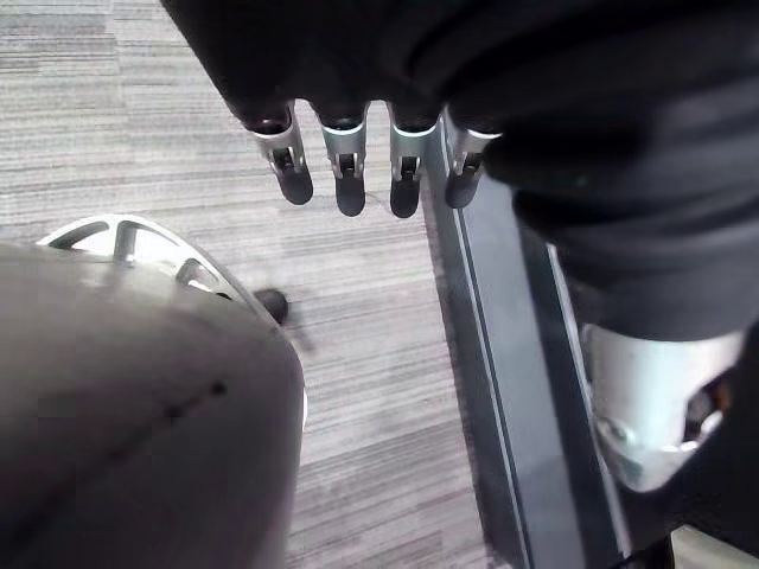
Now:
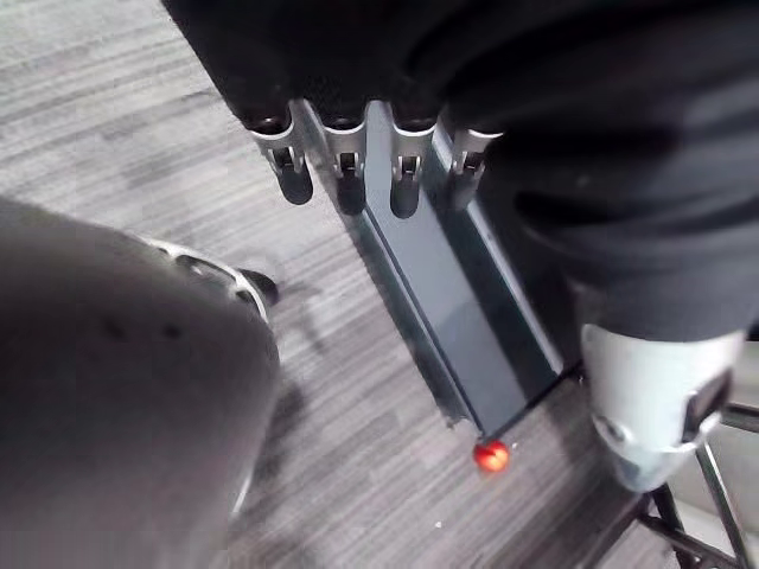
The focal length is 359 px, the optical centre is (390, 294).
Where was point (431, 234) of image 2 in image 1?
[534, 380]
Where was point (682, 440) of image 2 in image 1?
on the gripper
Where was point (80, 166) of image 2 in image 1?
[250, 235]
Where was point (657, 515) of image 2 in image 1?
out of view
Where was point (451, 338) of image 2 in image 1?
[529, 490]
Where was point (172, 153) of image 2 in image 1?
[325, 241]
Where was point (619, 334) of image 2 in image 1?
on the gripper
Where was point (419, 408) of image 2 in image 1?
[466, 539]
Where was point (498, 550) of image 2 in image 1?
out of view
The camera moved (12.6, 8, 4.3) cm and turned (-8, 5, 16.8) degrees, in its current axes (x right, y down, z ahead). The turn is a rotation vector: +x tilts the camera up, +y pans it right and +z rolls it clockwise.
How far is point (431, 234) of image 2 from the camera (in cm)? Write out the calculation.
Match in image 1: (534, 380)
Lens distortion: small
With the camera's turn undone = (534, 380) rotated by (8, -5, -16.8) degrees = (508, 289)
Parallax in x = 508 - 431 = 77 px
Pixels from centre = 508 - 390 = 118 px
Depth = (focal length · move right - pixels from centre · move ahead) / parallax = (359 · 12.6 - 118 · 4.3) / 77 = (4523.4 - 507.4) / 77 = 4016 / 77 = 52.2 cm
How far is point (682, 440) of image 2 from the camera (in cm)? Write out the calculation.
Match in image 1: it moves with the camera, so can't triangulate
Depth by eye ≈ 11.0 cm
